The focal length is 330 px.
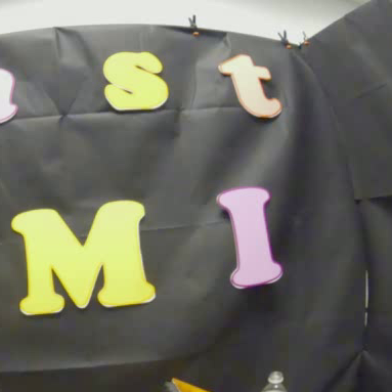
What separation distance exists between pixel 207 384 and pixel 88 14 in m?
1.455

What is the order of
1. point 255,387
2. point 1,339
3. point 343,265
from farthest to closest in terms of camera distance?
point 343,265
point 255,387
point 1,339

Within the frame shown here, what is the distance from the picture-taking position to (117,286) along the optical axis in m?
0.782

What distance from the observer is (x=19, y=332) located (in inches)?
25.63

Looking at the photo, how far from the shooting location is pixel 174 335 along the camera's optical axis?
0.778 metres

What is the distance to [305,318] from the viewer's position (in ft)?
2.988

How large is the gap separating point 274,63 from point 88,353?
1276mm

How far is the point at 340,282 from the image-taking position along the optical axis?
3.135ft

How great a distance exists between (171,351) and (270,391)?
1.017 feet

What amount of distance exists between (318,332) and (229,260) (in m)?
0.408

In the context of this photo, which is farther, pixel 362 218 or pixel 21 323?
pixel 362 218

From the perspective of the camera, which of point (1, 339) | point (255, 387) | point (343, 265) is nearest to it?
point (1, 339)

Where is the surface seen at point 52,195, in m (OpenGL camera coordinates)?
(-0.370, 0.010, -0.807)

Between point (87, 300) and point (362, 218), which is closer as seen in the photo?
point (87, 300)

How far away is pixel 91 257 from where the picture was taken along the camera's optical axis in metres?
0.788

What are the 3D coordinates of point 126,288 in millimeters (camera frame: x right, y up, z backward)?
(-171, -266, -789)

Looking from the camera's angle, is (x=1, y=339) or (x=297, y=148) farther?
(x=297, y=148)

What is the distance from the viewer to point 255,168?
99.5 centimetres

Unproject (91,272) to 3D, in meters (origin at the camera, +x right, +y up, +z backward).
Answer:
(-0.259, -0.220, -0.774)

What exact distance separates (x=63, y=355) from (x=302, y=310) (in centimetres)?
70.4

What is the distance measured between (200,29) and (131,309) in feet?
3.768

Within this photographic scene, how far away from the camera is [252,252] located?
90.9 cm

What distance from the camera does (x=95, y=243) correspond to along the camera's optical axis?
0.805 metres
